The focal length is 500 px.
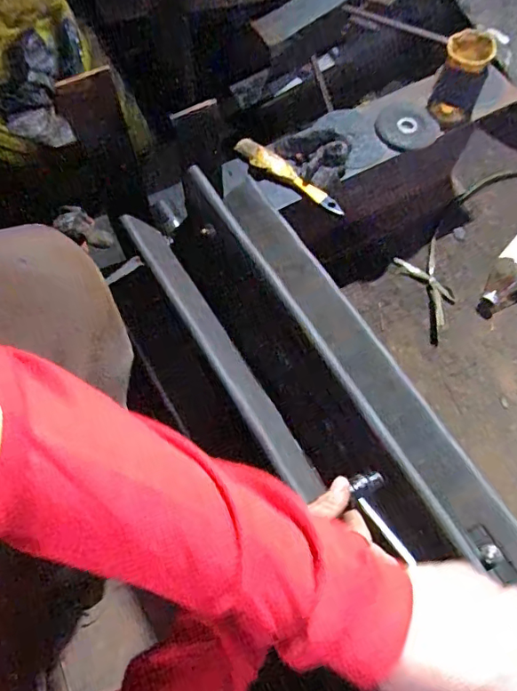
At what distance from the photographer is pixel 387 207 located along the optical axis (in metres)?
0.894

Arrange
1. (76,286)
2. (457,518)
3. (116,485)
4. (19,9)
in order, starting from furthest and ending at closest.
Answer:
1. (19,9)
2. (457,518)
3. (76,286)
4. (116,485)

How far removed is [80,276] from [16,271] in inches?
1.58

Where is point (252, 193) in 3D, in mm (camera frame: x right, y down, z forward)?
(-7, -166, 560)

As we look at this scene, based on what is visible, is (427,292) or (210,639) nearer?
(210,639)

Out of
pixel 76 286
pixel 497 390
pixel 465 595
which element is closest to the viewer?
pixel 465 595

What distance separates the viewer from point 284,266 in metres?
0.547

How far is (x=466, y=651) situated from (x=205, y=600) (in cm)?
13.7

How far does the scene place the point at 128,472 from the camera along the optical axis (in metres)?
0.226

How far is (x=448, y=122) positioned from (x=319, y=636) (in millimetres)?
724

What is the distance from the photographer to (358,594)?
245 millimetres

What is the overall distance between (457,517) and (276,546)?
271mm

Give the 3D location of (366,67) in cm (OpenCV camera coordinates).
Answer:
(19.2, -49.8, 93.7)

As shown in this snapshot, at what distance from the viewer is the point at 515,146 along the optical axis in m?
0.961

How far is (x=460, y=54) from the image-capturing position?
2.273 feet

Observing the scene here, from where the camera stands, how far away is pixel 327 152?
0.654 m

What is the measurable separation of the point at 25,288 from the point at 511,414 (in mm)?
718

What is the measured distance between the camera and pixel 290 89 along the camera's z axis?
3.019 feet

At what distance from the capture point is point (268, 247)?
553 mm

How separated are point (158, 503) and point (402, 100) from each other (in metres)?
0.708

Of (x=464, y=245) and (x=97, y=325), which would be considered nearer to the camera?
(x=97, y=325)

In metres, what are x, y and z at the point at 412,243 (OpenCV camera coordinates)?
(0.265, -0.176, 0.892)

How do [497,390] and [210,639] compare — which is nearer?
[210,639]
